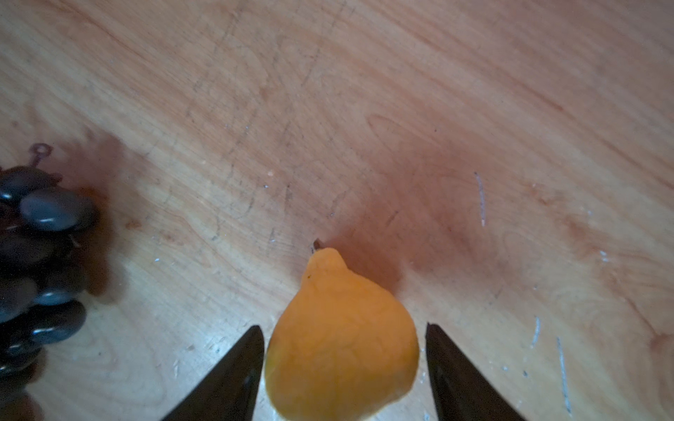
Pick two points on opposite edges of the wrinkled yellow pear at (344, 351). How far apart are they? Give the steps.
Physical size ≈ 4.8 cm
Edges: (279, 318), (411, 385)
Size in the image = √((411 − 279)² + (385 − 318)²) = 148 px
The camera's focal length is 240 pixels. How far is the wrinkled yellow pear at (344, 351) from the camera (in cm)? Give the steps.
Depth = focal length × physical size / size in the image = 240 × 4.8 / 148 = 7.8 cm
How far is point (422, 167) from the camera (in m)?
0.120
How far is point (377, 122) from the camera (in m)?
0.122
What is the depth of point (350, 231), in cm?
12.2
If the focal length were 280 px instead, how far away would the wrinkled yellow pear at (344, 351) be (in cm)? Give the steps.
Depth = focal length × physical size / size in the image = 280 × 4.8 / 148 = 9.1 cm
